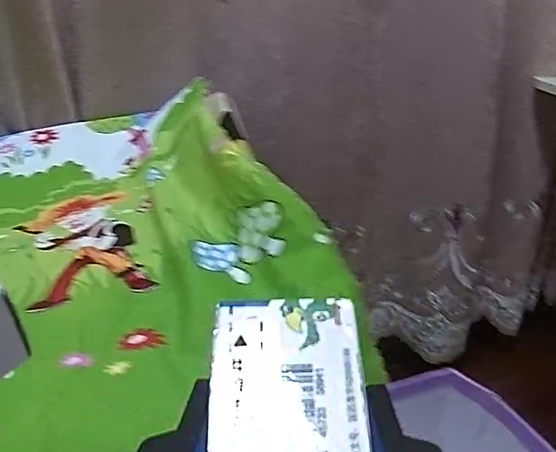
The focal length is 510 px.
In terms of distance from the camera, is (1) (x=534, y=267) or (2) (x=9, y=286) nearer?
(2) (x=9, y=286)

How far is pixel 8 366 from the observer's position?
14.7 centimetres

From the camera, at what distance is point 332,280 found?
15.05 inches

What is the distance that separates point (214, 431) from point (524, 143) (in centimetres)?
97.3

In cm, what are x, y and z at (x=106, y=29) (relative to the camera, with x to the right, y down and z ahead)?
(-25.7, -29.9, 70.4)

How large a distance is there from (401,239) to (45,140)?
0.647 metres

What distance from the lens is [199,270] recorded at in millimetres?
417

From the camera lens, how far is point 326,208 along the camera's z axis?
0.876m

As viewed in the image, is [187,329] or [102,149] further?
[102,149]

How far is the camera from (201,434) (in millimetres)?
92

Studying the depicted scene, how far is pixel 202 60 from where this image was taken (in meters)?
0.772

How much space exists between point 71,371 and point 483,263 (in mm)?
892

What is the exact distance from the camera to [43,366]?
333 mm

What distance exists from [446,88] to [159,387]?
27.40 inches

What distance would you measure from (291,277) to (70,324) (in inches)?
7.14

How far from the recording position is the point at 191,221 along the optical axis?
49.4 centimetres

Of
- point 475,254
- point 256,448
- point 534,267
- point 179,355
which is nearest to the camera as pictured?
point 256,448

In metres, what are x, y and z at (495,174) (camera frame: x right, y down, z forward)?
(0.412, -0.102, 0.910)

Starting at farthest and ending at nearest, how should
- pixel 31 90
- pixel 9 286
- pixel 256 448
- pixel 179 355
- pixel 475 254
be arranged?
1. pixel 475 254
2. pixel 31 90
3. pixel 9 286
4. pixel 179 355
5. pixel 256 448

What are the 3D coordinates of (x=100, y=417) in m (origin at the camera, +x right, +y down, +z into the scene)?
(-0.111, 0.117, 0.290)

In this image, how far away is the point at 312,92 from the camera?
2.588ft

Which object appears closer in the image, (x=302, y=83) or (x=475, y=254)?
(x=302, y=83)

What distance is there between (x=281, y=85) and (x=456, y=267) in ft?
1.615
